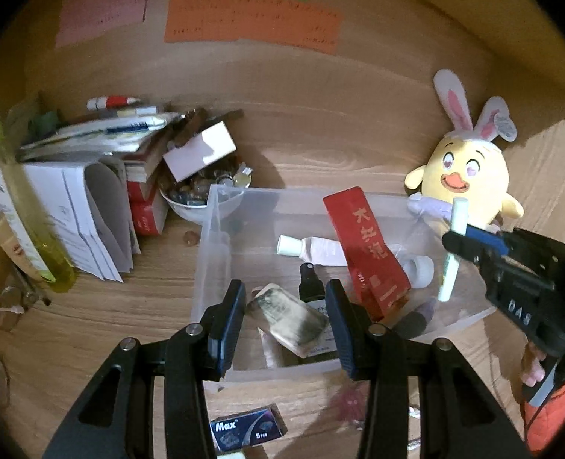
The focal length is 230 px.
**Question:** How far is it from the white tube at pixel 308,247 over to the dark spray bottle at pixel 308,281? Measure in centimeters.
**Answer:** 5.8 cm

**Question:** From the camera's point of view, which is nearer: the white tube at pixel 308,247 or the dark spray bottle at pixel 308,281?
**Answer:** the dark spray bottle

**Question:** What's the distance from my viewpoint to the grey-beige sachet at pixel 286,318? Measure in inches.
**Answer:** 4.3 in

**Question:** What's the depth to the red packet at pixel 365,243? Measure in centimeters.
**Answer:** 21.4 cm

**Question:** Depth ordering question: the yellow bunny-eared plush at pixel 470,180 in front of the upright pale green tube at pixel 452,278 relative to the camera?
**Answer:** no

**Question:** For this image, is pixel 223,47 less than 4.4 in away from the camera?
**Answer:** no

